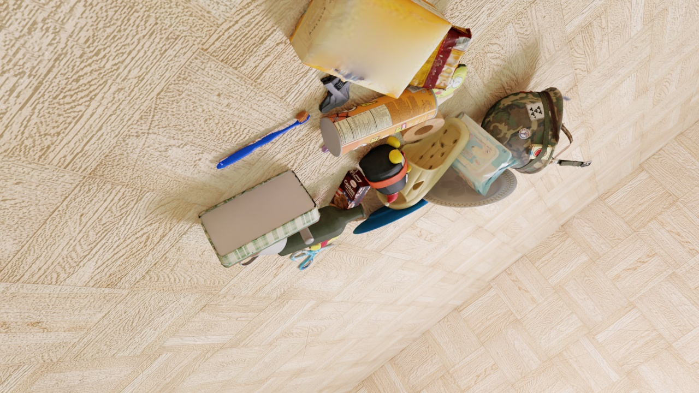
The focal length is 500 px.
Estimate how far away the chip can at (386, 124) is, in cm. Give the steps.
Edges: (323, 140), (436, 99)
True span parallel to the image plane: about 22.5 cm
Apparent span = sqrt((436 - 323)^2 + (140 - 99)^2) = 120 px
Distance = focal length * true span / apparent span = 500 * 22.5 / 120 = 93.8 cm
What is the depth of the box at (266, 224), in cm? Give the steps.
Edges: (209, 241), (309, 193)
True span parallel to the image plane: about 20.8 cm
Apparent span = sqrt((309 - 209)^2 + (241 - 193)^2) = 111 px
Distance = focal length * true span / apparent span = 500 * 20.8 / 111 = 93.7 cm
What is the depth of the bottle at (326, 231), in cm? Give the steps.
Edges: (286, 241), (364, 211)
True span parallel to the image plane: about 18.1 cm
Apparent span = sqrt((364 - 286)^2 + (241 - 211)^2) = 84 px
Distance = focal length * true span / apparent span = 500 * 18.1 / 84 = 107.7 cm
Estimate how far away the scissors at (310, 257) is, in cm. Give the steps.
Edges: (299, 269), (331, 243)
True span parallel to the image plane: about 10.9 cm
Apparent span = sqrt((331 - 299)^2 + (269 - 243)^2) = 41 px
Distance = focal length * true span / apparent span = 500 * 10.9 / 41 = 132.9 cm
